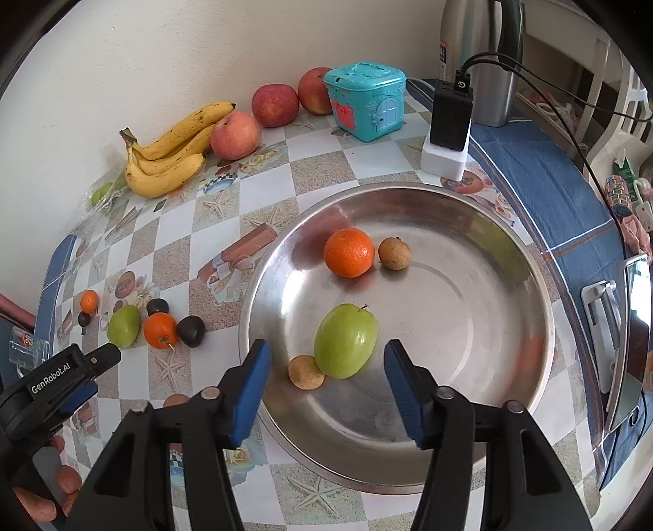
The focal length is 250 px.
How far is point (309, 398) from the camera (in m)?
0.173
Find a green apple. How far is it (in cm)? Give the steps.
Pixel: (345, 338)
Edge pixels: (332, 377), (356, 306)
Size in pixels = √((356 - 332)² + (377 - 306)²) = 75 px
Physical size ≈ 5.0 cm
Depth = focal length × physical size / size in pixels = 250 × 5.0 / 75 = 16.7 cm
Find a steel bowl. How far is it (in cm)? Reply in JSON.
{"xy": [470, 314], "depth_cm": 17.5}
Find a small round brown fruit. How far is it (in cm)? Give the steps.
Pixel: (395, 255)
Edge pixels: (378, 253), (411, 253)
Size in pixels = 411 - 378 = 33 px
Physical size ≈ 2.6 cm
Depth = focal length × physical size / size in pixels = 250 × 2.6 / 33 = 19.7 cm
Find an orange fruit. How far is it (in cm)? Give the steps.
Pixel: (350, 248)
Edge pixels: (325, 245), (373, 259)
Size in pixels = √((373 - 325)² + (259 - 245)²) = 50 px
Physical size ≈ 3.8 cm
Depth = focal length × physical size / size in pixels = 250 × 3.8 / 50 = 19.0 cm
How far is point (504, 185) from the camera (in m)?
0.215
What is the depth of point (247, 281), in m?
0.227
